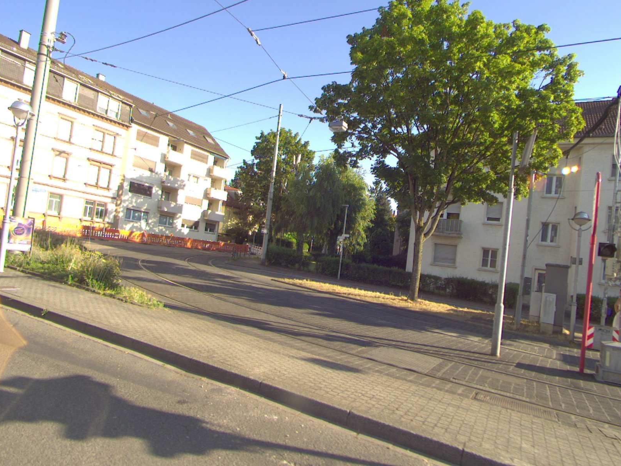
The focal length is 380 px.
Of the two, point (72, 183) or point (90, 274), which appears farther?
point (72, 183)

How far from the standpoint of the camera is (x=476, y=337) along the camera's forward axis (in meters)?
9.82

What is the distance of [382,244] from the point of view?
1834 inches

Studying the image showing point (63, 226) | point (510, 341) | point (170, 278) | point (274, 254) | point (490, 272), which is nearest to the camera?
point (510, 341)

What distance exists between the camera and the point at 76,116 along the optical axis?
36.9 meters

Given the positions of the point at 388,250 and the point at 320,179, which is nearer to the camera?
the point at 320,179

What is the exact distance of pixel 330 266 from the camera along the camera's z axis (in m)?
24.7

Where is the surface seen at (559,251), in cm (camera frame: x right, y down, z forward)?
(1513, 107, 2247)

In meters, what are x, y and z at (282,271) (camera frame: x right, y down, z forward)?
(-1.82, 2.46, 25.41)

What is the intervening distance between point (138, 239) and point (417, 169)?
29.5 meters

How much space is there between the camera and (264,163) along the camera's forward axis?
138 ft

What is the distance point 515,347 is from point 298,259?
18000 mm

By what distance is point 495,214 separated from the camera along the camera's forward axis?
2408 centimetres

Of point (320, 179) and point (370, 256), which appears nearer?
point (320, 179)

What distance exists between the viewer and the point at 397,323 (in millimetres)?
10555

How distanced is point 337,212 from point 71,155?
82.4 feet

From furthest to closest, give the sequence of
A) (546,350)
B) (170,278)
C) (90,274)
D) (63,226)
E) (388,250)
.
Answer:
(388,250) > (63,226) > (170,278) > (546,350) > (90,274)

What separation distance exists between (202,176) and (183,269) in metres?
33.2

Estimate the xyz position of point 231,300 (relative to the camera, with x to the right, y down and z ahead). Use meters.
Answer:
(-2.17, 1.80, 10.67)

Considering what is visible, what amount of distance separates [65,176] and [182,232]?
13840 millimetres

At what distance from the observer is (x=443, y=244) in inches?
1000

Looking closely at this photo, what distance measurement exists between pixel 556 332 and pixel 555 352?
2802 mm

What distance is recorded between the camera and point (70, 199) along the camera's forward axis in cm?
3679
